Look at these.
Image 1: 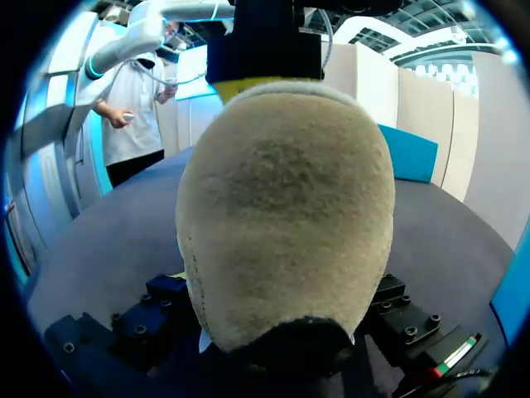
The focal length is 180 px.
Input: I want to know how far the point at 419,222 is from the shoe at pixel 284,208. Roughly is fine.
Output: 11 in
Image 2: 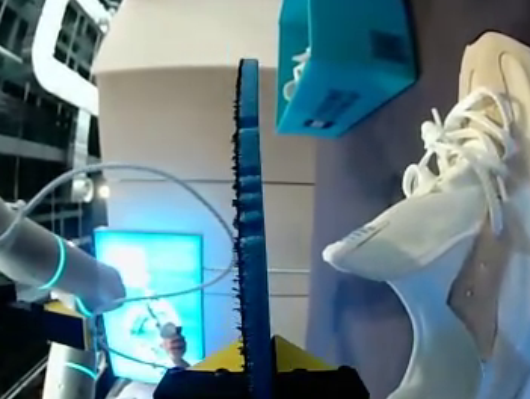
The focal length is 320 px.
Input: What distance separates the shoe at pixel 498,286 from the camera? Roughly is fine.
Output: 5 in
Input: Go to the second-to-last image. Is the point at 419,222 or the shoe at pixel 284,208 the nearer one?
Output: the shoe at pixel 284,208
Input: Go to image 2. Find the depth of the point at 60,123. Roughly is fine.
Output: 226 in
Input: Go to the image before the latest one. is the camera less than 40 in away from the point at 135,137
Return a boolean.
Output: true
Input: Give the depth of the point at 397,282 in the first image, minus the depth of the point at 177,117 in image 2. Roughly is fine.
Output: -66 in
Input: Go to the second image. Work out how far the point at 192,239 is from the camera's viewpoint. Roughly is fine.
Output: 66 in
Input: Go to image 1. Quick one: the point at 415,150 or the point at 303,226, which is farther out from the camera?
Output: the point at 415,150
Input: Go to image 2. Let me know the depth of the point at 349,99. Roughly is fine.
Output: 18 in
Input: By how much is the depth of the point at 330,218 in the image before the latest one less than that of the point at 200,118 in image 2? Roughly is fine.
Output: 67 in
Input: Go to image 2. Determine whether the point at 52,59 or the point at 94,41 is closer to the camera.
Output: the point at 52,59
